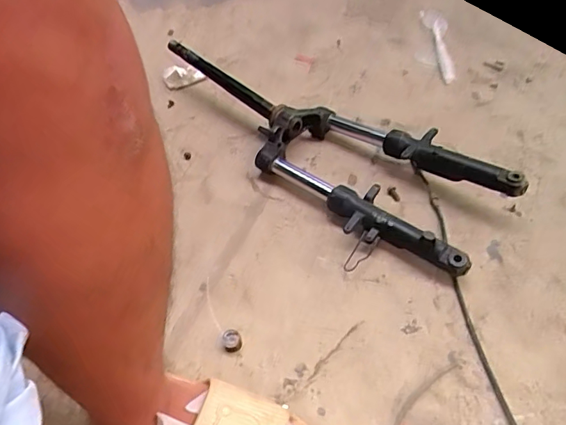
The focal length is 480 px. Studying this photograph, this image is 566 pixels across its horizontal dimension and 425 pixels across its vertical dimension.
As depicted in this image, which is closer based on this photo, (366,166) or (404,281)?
(404,281)

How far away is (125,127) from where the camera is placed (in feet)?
0.723

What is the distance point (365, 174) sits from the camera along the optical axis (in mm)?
798

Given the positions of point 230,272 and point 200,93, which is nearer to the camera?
point 230,272

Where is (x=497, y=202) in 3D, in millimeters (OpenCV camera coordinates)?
(332, -15, 736)

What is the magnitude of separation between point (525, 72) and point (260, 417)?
904 mm

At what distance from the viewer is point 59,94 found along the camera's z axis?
18.7cm

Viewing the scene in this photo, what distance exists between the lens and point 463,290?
0.627 meters

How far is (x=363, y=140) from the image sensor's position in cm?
81.4

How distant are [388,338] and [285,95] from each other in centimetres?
59.3

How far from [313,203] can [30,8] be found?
0.596 metres

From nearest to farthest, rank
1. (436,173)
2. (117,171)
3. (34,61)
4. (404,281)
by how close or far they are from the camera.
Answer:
(34,61) → (117,171) → (404,281) → (436,173)

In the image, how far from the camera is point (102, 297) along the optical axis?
0.276 metres

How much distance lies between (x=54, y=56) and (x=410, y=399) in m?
0.515

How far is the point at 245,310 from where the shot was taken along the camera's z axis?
0.641 meters

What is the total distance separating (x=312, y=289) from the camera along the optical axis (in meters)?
0.649

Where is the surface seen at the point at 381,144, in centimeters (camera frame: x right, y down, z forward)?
(16.2, -11.1, 78.6)

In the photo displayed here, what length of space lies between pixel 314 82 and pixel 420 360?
0.567 metres

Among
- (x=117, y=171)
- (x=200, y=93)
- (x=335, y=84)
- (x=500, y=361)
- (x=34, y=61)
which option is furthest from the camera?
(x=200, y=93)

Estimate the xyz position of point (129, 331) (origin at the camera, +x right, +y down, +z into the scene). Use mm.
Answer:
(-106, 82, 329)

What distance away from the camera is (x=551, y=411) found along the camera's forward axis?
1.728 ft

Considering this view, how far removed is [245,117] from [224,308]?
38.2cm

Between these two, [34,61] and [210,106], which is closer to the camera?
[34,61]
